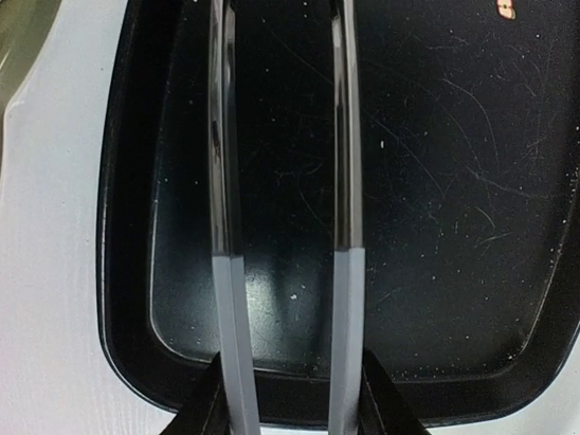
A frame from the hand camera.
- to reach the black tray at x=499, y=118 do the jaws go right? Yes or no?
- yes
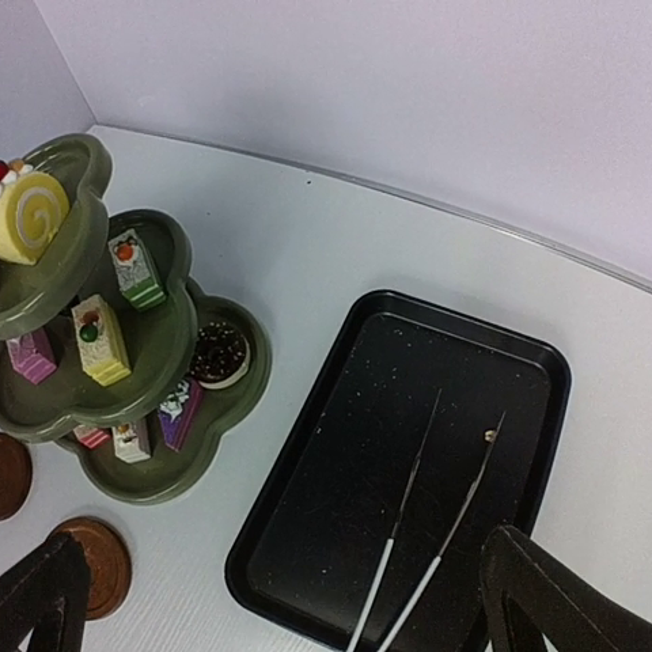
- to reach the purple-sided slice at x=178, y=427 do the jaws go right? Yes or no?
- no
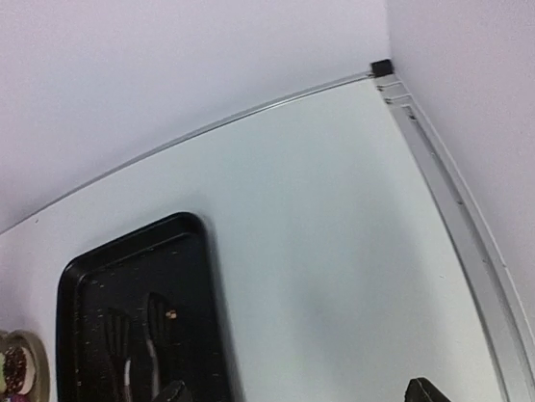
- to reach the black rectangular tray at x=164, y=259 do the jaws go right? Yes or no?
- no
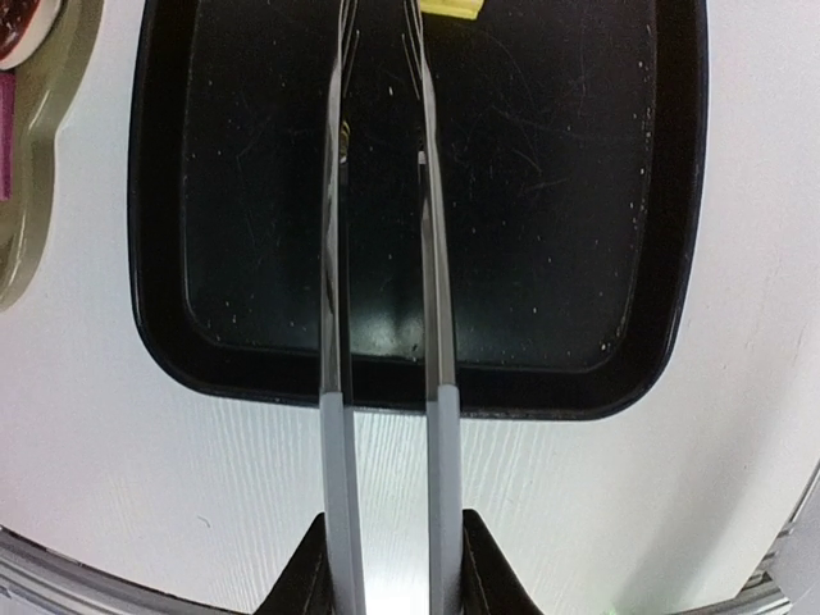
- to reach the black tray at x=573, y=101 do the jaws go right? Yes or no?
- yes
